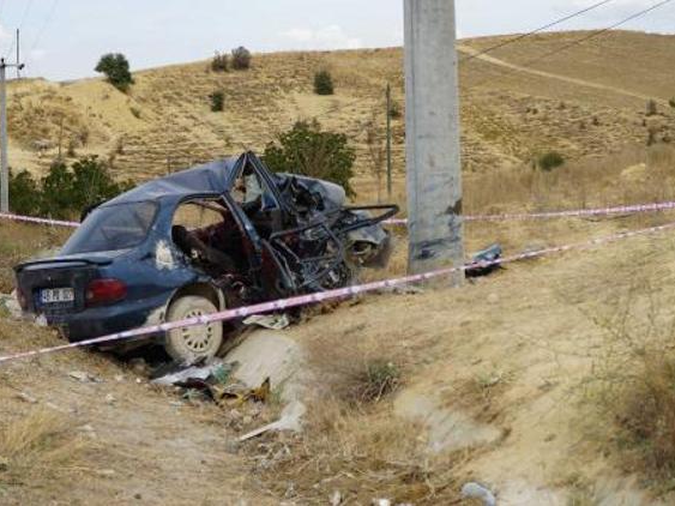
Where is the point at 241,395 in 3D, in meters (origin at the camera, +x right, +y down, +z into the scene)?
(-0.75, 1.11, 7.73)

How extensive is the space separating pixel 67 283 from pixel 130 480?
3681 mm

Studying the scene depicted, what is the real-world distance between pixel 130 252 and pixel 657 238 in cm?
499

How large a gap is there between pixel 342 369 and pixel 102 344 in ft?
9.84

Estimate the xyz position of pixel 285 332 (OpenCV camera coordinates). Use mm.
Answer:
(-454, 702, 8715)

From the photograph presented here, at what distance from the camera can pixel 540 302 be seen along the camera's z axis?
7418 millimetres

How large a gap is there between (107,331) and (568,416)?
472 centimetres

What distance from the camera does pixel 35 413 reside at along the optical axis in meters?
6.03

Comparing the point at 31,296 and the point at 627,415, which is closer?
the point at 627,415

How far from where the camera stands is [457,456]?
529cm

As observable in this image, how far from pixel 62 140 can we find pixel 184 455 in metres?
58.0

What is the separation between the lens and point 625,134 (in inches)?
2318

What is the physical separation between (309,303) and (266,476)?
339 centimetres

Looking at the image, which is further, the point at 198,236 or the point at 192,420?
the point at 198,236

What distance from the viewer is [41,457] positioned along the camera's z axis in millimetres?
5390

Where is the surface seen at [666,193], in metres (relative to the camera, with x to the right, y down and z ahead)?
(4.37, -0.79, 13.24)

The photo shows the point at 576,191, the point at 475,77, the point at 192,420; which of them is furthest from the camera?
the point at 475,77

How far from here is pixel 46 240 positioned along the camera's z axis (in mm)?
20688

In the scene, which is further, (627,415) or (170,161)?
(170,161)

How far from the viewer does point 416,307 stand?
26.9ft

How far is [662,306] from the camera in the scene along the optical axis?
240 inches

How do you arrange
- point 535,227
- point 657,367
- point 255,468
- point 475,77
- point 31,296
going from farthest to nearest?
point 475,77
point 535,227
point 31,296
point 255,468
point 657,367

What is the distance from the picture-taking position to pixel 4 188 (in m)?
30.0
